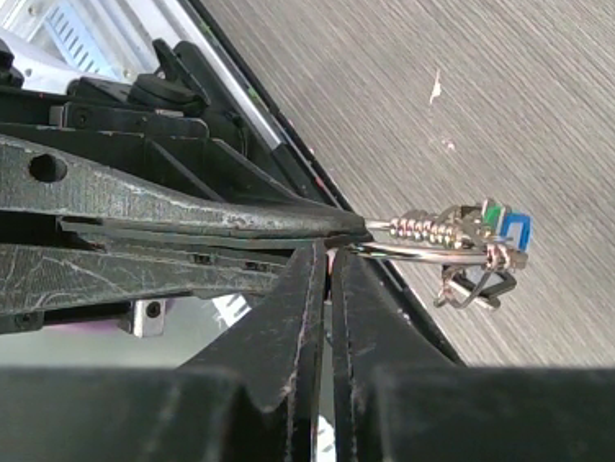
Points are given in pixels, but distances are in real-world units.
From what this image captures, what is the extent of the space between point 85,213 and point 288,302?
7.6 centimetres

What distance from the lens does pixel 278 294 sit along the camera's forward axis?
0.369 ft

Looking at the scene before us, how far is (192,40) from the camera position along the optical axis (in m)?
0.526

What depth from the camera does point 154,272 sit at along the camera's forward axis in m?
0.170

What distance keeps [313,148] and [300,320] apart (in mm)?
382

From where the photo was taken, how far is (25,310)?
0.167 metres

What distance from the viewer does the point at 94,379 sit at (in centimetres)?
3.5

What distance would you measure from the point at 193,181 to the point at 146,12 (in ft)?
1.419

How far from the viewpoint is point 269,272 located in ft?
0.564

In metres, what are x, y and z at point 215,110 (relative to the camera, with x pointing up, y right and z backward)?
(0.094, -0.072, -0.499)

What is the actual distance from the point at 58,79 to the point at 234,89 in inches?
5.83

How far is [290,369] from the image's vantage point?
0.265ft

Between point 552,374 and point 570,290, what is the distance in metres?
0.379

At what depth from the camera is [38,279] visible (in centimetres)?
16.7

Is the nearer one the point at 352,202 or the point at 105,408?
the point at 105,408

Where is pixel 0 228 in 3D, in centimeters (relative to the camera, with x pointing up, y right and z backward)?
(0.1, -7.9, -16.9)

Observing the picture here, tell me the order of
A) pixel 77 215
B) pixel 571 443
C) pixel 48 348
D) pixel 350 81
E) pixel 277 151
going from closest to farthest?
pixel 571 443, pixel 77 215, pixel 350 81, pixel 277 151, pixel 48 348

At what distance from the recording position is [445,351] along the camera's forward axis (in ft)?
1.396

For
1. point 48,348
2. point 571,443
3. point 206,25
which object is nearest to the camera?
point 571,443

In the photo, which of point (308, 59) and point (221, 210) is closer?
point (221, 210)

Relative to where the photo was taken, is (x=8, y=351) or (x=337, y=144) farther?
(x=8, y=351)

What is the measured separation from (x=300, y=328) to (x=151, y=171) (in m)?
0.105

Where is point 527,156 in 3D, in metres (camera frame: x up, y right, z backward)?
(0.047, 0.138, -0.394)
